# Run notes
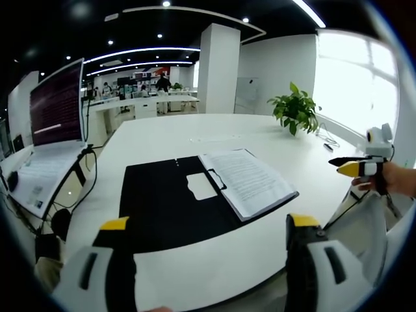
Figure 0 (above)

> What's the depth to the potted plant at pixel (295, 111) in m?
about 0.762 meters
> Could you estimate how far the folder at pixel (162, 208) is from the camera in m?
about 0.292 meters
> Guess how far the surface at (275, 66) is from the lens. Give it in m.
about 2.369 meters
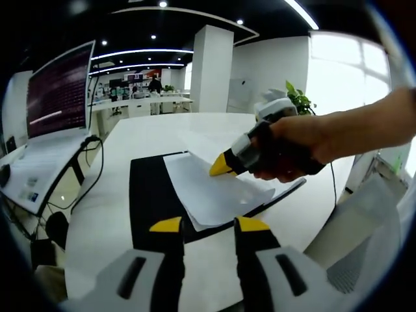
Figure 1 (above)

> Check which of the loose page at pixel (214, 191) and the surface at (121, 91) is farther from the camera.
the surface at (121, 91)
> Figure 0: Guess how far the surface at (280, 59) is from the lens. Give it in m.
about 2.198 meters
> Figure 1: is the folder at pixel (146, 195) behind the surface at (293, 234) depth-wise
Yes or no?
yes
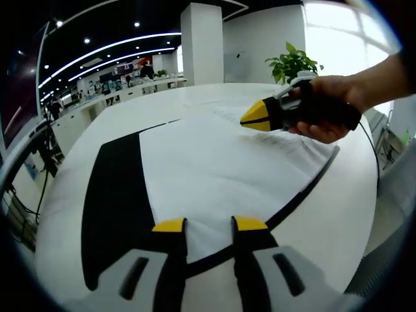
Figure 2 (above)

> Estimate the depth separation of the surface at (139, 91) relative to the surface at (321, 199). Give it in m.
about 1.706 meters
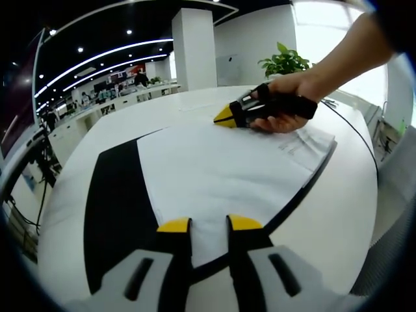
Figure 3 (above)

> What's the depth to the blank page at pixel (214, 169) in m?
about 0.182 meters
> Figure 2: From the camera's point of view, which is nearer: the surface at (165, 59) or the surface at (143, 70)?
the surface at (143, 70)
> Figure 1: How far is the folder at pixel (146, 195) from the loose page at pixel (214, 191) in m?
about 0.159 meters
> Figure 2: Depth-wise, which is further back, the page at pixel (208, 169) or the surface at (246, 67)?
the surface at (246, 67)
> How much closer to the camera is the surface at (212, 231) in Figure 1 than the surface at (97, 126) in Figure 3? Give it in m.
0.282 meters
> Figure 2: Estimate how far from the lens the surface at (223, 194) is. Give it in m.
about 0.145 meters
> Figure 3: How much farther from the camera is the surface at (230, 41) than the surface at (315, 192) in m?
about 2.371 meters
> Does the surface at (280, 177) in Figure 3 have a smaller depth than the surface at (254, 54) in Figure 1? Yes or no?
yes
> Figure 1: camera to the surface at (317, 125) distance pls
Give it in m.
about 0.122 meters
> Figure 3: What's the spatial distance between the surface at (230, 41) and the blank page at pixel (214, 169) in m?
about 3.749 meters
